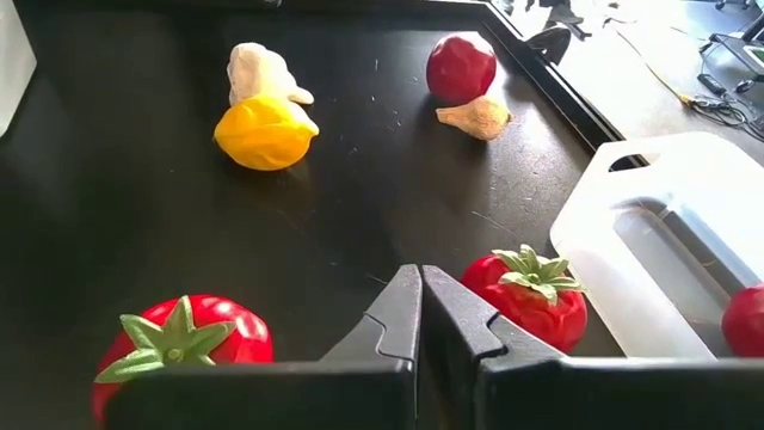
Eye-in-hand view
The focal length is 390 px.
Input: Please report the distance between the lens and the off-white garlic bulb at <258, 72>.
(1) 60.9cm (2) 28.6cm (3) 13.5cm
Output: (2) 28.6cm
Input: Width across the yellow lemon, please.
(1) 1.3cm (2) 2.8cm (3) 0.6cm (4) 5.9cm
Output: (4) 5.9cm
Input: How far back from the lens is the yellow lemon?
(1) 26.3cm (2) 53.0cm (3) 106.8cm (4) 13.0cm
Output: (1) 26.3cm
